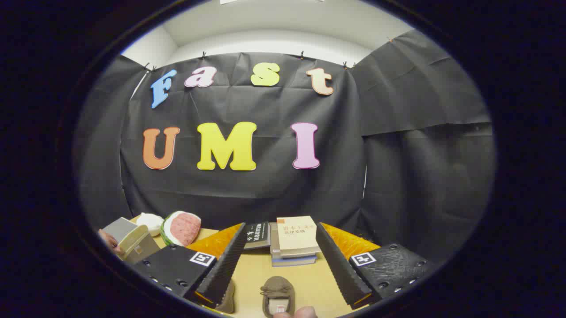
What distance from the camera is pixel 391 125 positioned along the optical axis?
0.627m

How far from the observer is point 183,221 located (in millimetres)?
452

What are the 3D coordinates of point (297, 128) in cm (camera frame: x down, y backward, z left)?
(-22.3, -83.3, -6.1)

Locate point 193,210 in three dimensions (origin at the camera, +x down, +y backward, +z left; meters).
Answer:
(0.350, -0.683, 0.572)

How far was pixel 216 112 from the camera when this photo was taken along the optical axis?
2.442 feet

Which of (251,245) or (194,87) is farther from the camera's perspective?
(194,87)

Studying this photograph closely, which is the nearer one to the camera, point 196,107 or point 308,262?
point 308,262

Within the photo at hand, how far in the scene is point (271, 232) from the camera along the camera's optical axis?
0.532 meters

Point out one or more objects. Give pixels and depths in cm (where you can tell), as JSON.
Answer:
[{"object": "table", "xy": [305, 275]}, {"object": "watermelon-slice plush", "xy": [181, 228], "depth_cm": 40.8}, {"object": "dark-covered book", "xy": [258, 234], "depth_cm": 47.9}]

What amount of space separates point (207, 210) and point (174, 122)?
2.270 feet

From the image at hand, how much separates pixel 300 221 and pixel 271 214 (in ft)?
0.896

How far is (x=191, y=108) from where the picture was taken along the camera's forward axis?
0.709 metres

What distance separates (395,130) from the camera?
0.599 metres

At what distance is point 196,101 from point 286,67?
689mm

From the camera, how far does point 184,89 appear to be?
2.221 ft

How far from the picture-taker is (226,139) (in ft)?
2.516

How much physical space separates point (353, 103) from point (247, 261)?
1216 millimetres

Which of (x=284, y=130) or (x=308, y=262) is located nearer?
(x=308, y=262)
